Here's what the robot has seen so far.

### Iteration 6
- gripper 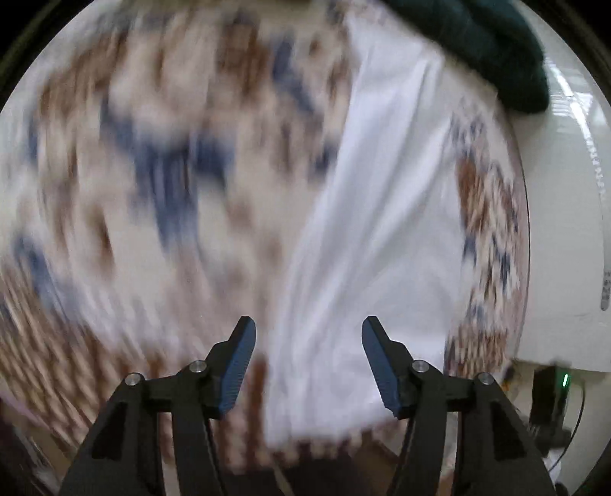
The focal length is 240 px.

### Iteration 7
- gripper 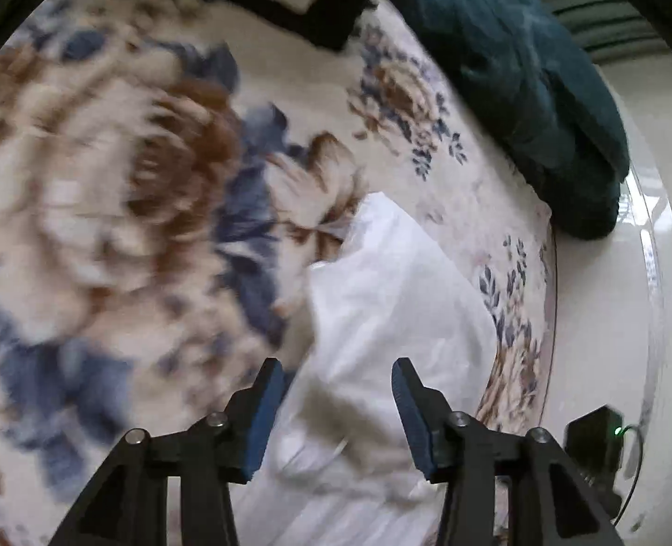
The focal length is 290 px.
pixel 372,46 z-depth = 26.5 cm
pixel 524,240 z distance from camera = 47.3 cm
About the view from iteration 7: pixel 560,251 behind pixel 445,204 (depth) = 38.5 cm
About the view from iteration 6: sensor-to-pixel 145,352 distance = 15.4 cm
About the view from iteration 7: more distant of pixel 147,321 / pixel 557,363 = pixel 557,363
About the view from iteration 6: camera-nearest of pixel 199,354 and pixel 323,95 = pixel 199,354
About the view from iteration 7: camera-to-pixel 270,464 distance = 15.5 cm
